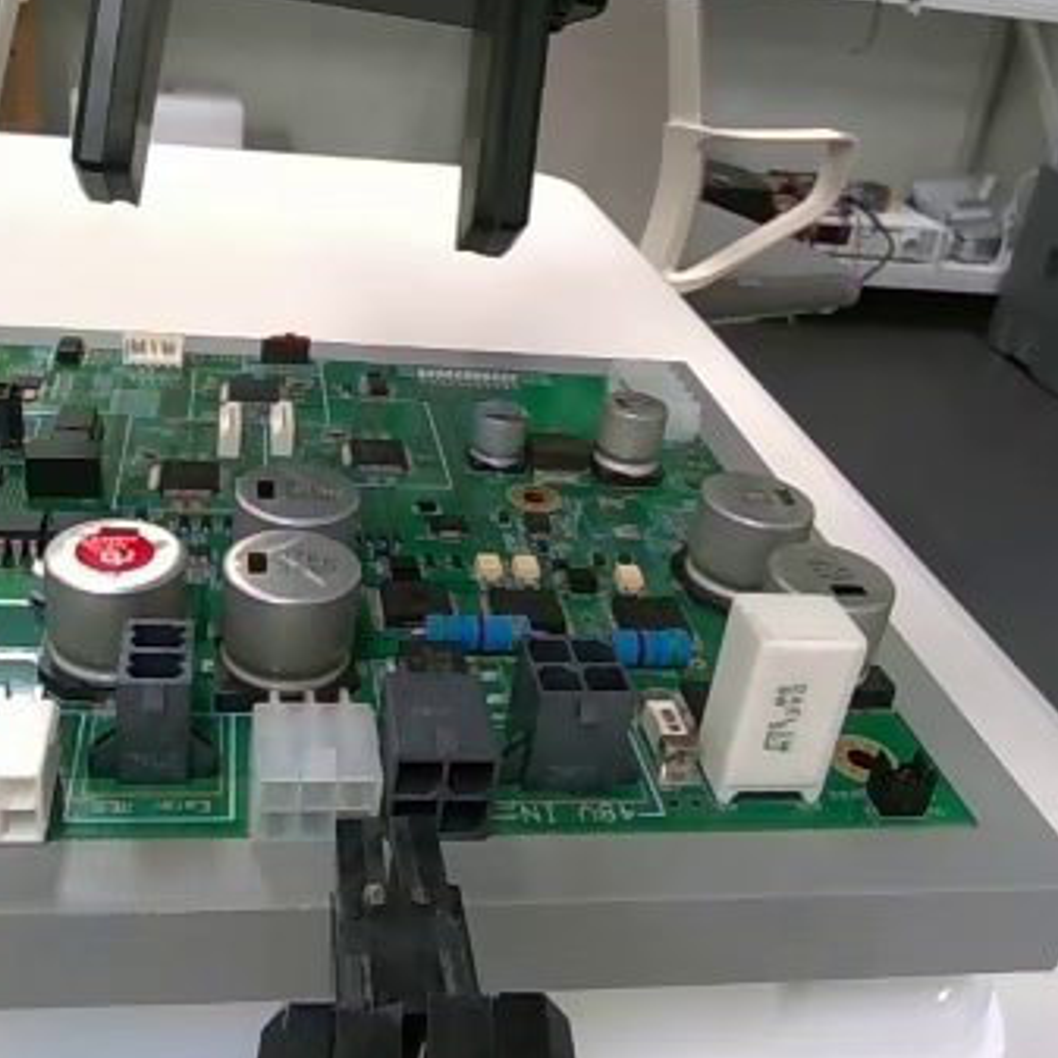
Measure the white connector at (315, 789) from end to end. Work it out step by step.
True span: about 1.5 cm
Edges: (315, 704), (315, 839)
Apparent span = 839 - 704 = 135 px
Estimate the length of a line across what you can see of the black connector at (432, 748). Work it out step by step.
True span: about 1.3 cm
Edges: (381, 748), (497, 748)
Apparent span = 497 - 381 = 116 px
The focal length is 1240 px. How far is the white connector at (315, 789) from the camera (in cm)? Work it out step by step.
Depth = focal length * true span / apparent span = 1240 * 1.5 / 135 = 13.8 cm
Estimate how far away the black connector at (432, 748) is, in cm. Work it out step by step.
Depth = focal length * true span / apparent span = 1240 * 1.3 / 116 = 13.9 cm
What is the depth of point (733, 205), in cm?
248.7
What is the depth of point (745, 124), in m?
3.491
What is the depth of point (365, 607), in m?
0.183
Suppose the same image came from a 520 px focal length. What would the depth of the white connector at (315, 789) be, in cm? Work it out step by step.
Depth = focal length * true span / apparent span = 520 * 1.5 / 135 = 5.8 cm
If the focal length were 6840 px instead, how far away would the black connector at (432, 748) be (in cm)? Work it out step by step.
Depth = focal length * true span / apparent span = 6840 * 1.3 / 116 = 76.7 cm
